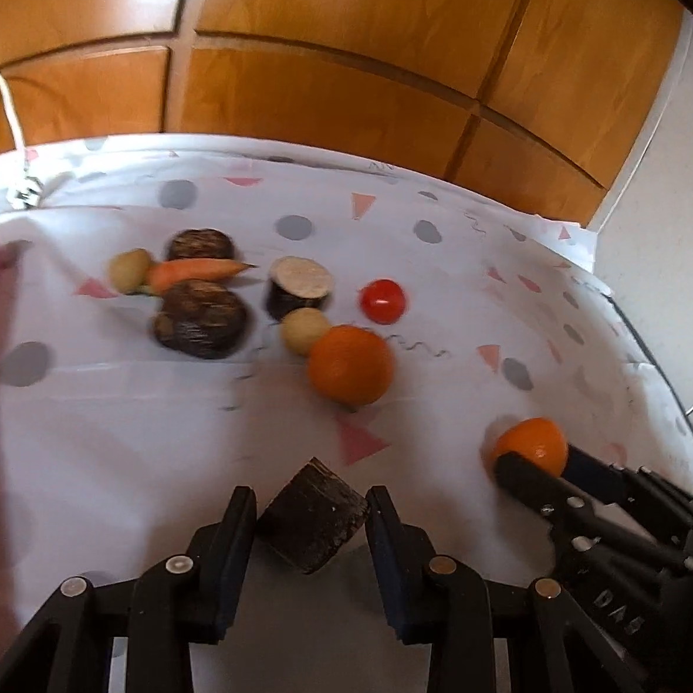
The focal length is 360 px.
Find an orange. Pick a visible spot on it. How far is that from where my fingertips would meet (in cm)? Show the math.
Where the fingertips would meet: pixel (308, 493), depth: about 13.1 cm
Orange: pixel (348, 363), depth: about 14.8 cm
Forward = object depth - fingertip depth = 14.8 - 13.1 = 1.7 cm
Right of the fingertips: about 1.7 cm
Down from the fingertips: about -5.0 cm
Distance = sqrt(forward^2 + right^2 + down^2) = sqrt(1.7^2 + 1.7^2 + (-5.0)^2) = 5.5 cm
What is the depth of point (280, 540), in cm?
10.8
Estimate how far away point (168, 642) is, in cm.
5.3
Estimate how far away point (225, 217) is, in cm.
25.0
